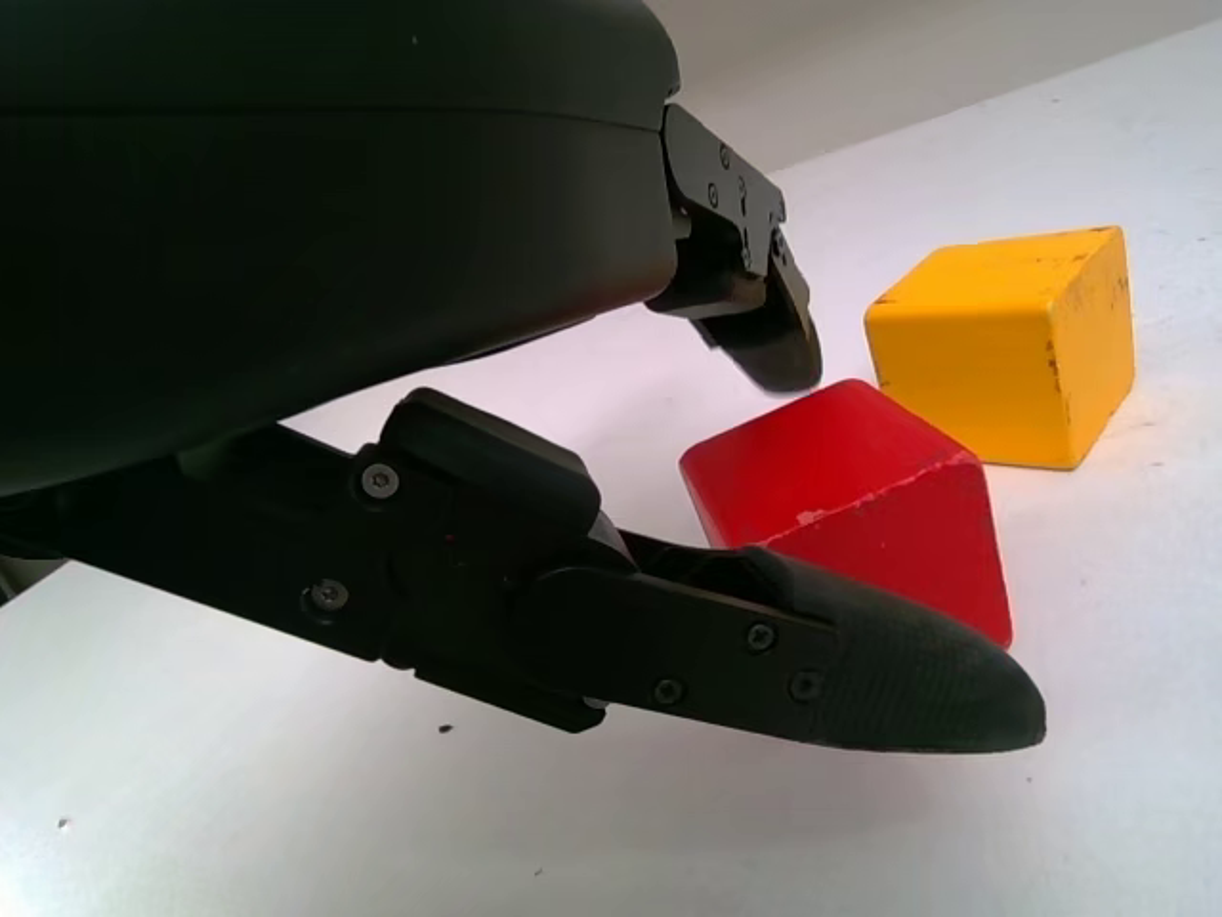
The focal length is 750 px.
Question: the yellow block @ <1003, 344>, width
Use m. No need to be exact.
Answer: 0.07 m

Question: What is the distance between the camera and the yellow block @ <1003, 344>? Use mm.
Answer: 167 mm

